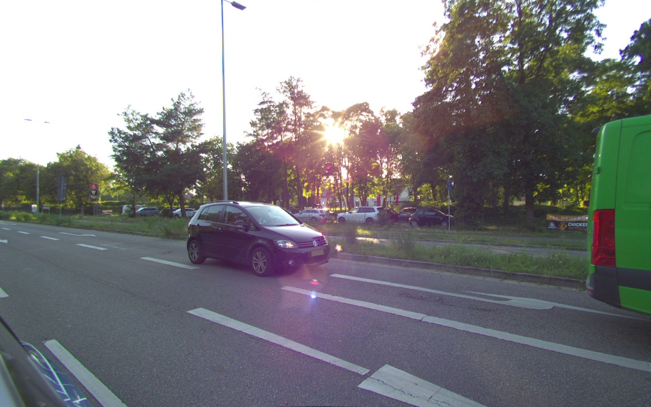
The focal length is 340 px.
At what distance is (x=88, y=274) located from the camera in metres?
7.60

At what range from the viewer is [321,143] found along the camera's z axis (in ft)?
151

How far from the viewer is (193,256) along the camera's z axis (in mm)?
8633

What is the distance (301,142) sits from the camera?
46.7 m

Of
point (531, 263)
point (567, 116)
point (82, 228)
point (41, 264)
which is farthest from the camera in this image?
point (82, 228)

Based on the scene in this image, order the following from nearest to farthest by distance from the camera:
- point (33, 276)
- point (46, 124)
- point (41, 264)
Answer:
1. point (33, 276)
2. point (41, 264)
3. point (46, 124)

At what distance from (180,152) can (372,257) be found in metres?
35.4

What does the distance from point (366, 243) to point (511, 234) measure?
13.9 meters

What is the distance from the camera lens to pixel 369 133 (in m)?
44.5

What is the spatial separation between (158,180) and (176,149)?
5845mm

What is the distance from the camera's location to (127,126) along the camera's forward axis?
40.3 meters

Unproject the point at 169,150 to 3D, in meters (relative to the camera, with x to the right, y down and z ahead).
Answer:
(-17.47, -5.80, 38.99)

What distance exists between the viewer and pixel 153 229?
664 inches

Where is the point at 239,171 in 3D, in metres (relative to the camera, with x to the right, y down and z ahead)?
(-14.35, -5.34, 59.93)

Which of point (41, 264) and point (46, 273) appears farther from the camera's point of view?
point (41, 264)

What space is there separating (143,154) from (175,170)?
6.92 metres

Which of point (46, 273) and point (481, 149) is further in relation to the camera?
point (481, 149)

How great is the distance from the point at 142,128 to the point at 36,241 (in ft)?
82.3

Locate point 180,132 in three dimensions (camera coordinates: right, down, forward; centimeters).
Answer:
(-1576, -770, 3809)

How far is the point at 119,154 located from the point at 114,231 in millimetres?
21565

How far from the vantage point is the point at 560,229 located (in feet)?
68.2

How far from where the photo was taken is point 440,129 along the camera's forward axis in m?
20.8

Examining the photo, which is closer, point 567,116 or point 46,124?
point 567,116
